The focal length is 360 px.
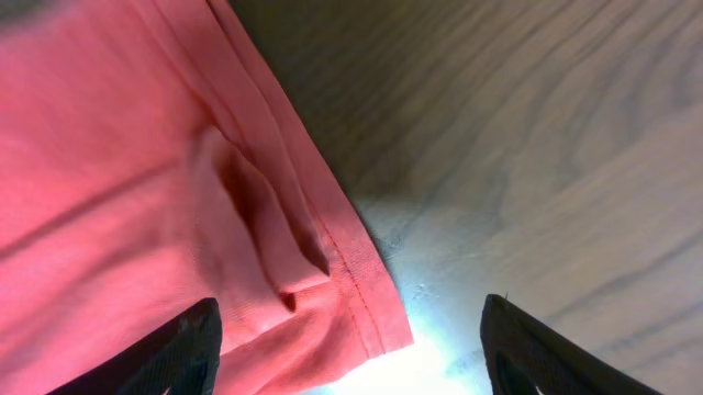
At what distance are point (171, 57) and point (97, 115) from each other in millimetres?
33

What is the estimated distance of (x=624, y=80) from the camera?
13.4cm

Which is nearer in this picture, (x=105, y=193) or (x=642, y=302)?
(x=105, y=193)

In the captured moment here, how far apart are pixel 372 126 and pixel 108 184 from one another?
0.097 metres

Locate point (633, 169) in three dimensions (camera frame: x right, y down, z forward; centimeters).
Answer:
(11.3, -1.0, 13.9)

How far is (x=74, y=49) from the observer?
11.9 cm

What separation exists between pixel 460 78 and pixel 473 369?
0.385 ft

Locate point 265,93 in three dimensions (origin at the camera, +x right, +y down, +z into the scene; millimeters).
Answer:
(-29, -36, 125)

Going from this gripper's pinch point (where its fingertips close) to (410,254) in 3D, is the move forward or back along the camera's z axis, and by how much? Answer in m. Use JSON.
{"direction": "forward", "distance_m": 0.043}

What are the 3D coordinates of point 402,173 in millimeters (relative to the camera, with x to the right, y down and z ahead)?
(20, -8, 133)

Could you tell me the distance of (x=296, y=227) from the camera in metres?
0.132

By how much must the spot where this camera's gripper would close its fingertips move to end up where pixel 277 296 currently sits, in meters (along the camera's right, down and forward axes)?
(-0.027, 0.004, 0.041)

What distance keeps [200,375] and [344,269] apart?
6.4 centimetres

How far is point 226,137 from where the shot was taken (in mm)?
127

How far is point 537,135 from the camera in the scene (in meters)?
0.135

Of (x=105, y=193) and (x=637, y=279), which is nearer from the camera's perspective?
(x=105, y=193)

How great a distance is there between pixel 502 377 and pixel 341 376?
7.8 centimetres

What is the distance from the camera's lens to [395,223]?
136 mm

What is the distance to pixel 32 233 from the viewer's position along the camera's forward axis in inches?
4.98

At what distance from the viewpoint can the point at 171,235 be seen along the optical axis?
13.0 cm

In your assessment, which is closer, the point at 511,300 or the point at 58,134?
the point at 58,134

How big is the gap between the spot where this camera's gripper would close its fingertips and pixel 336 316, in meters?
0.047

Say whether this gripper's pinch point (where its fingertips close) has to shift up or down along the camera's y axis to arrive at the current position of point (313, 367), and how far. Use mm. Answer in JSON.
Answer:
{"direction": "down", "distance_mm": 34}

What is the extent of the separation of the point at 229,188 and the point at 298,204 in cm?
2.6

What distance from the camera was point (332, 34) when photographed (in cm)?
12.4
